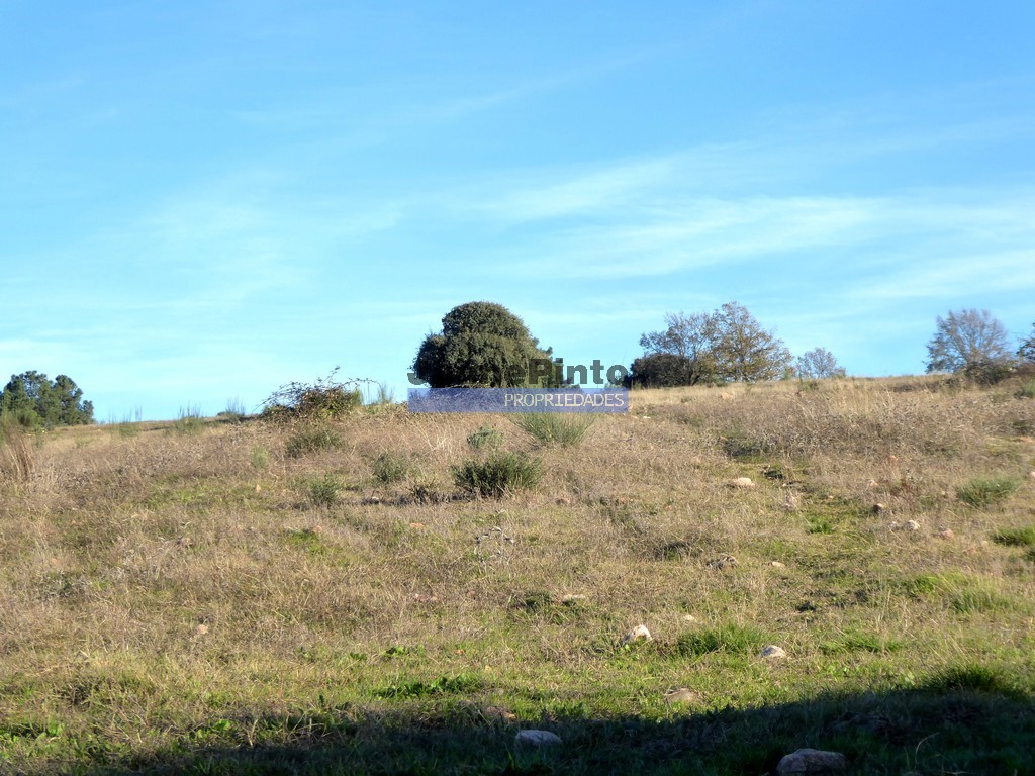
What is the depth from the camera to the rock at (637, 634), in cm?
1480.0
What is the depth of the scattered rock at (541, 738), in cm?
1200.0
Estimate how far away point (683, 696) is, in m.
13.357
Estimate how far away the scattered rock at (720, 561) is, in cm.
2000.0
